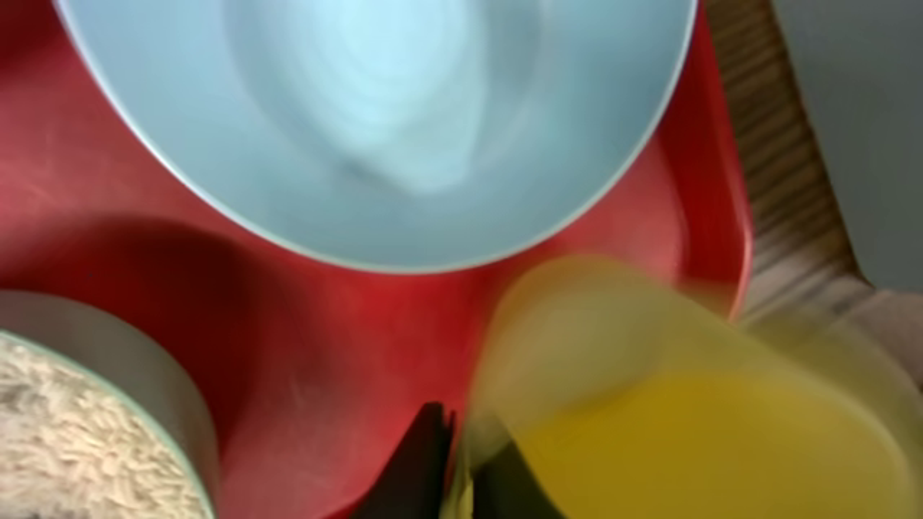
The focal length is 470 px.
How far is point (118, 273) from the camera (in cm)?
12.5
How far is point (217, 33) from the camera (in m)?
0.106
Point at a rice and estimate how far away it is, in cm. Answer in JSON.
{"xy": [88, 466], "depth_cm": 11.8}
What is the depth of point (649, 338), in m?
0.165
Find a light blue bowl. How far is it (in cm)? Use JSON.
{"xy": [401, 131], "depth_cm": 13.1}
